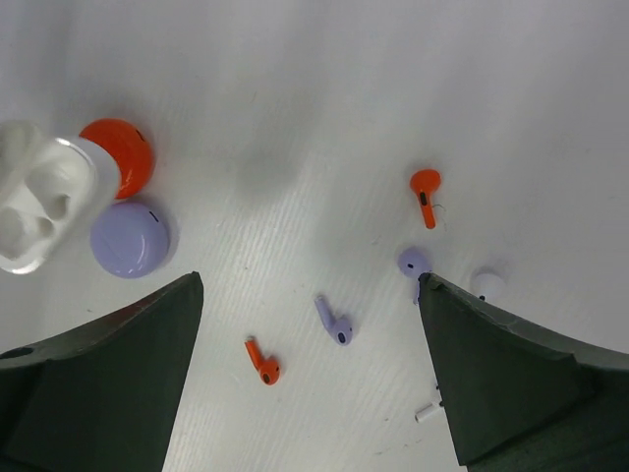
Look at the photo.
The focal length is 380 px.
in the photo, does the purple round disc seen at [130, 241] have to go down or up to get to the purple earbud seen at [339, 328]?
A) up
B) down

B) down

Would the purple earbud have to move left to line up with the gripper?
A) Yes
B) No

A) Yes

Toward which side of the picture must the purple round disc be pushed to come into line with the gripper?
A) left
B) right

B) right

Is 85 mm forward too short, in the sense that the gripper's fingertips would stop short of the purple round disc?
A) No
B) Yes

A) No

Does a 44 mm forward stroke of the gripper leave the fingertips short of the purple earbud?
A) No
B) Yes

A) No

